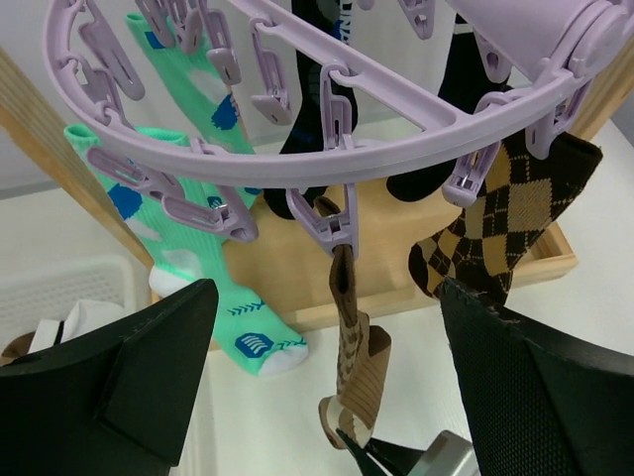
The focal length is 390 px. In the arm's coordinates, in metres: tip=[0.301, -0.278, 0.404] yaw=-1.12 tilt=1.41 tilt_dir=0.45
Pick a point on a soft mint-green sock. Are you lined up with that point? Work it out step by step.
Soft mint-green sock: at (250, 331)
Where the gripper would land, going straight down: (333, 411)
Offset right in the image: about -0.098 m
Offset up in the image: about 0.081 m
Image right, in the arm's axes = (cos(yaw), sin(yaw)) = (cos(-1.12), sin(-1.12)) = (0.436, -0.900)
Image up, in the arm's axes = (-sin(yaw), cos(yaw)) = (0.900, 0.436)
Move = offset right * image right + offset up * image up = -0.098 * (0.436, -0.900) + 0.081 * (0.900, 0.436) = (0.030, 0.124) m
Target = tip + move = (0.301, -0.278) + (0.030, 0.124) = (0.331, -0.154) m
Distance to move = sqrt(0.030^2 + 0.124^2) = 0.128 m
Lined up (within 0.02 m)? 0.128 >= 0.02, so no
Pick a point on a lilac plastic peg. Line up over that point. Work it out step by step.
Lilac plastic peg: at (97, 35)
Where the gripper would land, going straight down: (333, 411)
Offset right in the image: about -0.157 m
Offset up in the image: about 0.194 m
Image right, in the arm's axes = (cos(yaw), sin(yaw)) = (cos(-1.12), sin(-1.12)) = (0.436, -0.900)
Image up, in the arm's axes = (-sin(yaw), cos(yaw)) = (0.900, 0.436)
Move = offset right * image right + offset up * image up = -0.157 * (0.436, -0.900) + 0.194 * (0.900, 0.436) = (0.106, 0.226) m
Target = tip + move = (0.301, -0.278) + (0.106, 0.226) = (0.407, -0.052) m
Distance to move = sqrt(0.106^2 + 0.226^2) = 0.250 m
Lined up before the move (within 0.02 m)? 0.250 >= 0.02, so no
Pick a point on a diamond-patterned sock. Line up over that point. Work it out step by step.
Diamond-patterned sock: at (527, 190)
Where the gripper would land, going straight down: (333, 411)
Offset right in the image: about 0.125 m
Offset up in the image: about 0.087 m
Image right, in the arm's axes = (cos(yaw), sin(yaw)) = (cos(-1.12), sin(-1.12)) = (0.436, -0.900)
Image up, in the arm's axes = (-sin(yaw), cos(yaw)) = (0.900, 0.436)
Move = offset right * image right + offset up * image up = 0.125 * (0.436, -0.900) + 0.087 * (0.900, 0.436) = (0.133, -0.075) m
Target = tip + move = (0.301, -0.278) + (0.133, -0.075) = (0.434, -0.353) m
Distance to move = sqrt(0.133^2 + (-0.075)^2) = 0.153 m
Lined up before the move (within 0.02 m)? 0.153 >= 0.02, so no
